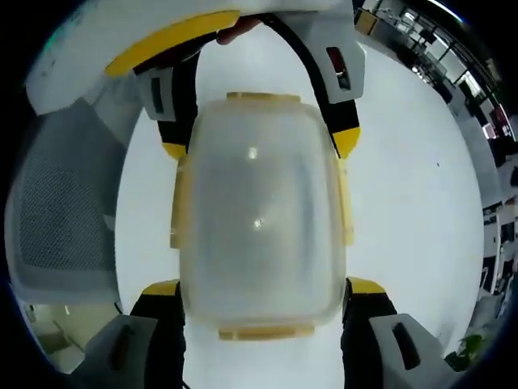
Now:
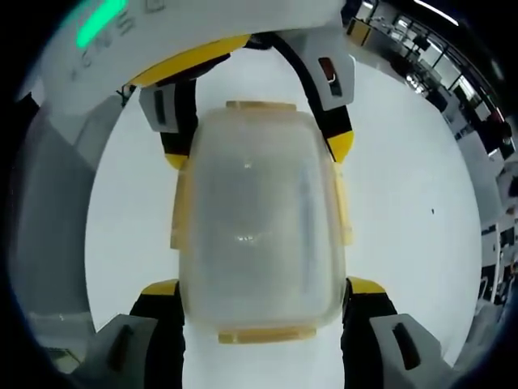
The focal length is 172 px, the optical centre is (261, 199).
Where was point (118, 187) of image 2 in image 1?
hidden
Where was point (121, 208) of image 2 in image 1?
hidden
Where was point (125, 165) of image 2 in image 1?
hidden
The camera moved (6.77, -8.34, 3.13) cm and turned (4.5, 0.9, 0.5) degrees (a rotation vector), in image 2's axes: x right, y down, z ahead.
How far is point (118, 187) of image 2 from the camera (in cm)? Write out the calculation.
Same point in image 1: hidden, so can't triangulate
Depth by eye ≈ 17.4 cm
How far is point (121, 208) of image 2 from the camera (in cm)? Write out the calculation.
Same point in image 1: hidden, so can't triangulate
Depth by eye ≈ 16.7 cm
